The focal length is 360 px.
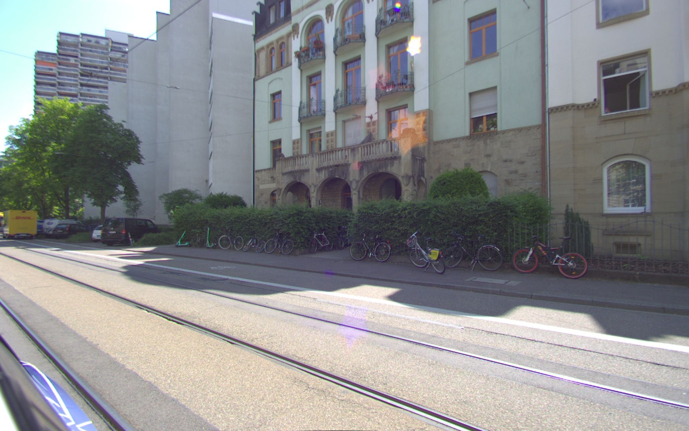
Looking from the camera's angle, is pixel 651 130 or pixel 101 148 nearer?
pixel 651 130

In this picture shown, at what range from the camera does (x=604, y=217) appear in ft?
43.9

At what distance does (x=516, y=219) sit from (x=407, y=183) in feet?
22.7

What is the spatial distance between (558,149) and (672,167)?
345 centimetres

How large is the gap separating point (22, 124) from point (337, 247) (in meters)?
45.4

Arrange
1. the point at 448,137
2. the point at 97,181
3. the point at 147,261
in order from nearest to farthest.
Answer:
the point at 147,261, the point at 448,137, the point at 97,181

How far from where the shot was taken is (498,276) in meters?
9.28

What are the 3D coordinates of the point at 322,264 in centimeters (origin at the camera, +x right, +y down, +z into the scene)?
(-58, 174, 1261)

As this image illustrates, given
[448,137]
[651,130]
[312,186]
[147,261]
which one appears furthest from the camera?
[312,186]

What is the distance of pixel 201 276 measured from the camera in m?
10.5

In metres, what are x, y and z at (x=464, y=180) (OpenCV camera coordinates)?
(4.20, -1.09, 11.99)

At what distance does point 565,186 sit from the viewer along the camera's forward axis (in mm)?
14014

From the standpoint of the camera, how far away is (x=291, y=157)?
81.2ft

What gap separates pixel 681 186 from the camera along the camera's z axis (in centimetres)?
1201

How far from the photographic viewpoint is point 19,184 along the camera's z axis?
4772 cm

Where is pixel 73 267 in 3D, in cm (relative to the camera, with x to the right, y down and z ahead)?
(-928, 180, 1248)

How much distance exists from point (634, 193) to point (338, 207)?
13.6 metres

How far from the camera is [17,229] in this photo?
35119mm

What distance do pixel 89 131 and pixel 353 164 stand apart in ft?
84.9

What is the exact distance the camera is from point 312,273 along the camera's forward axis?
435 inches

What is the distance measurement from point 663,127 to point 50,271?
21.1 m

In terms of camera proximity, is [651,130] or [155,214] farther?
[155,214]

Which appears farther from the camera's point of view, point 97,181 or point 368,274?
point 97,181
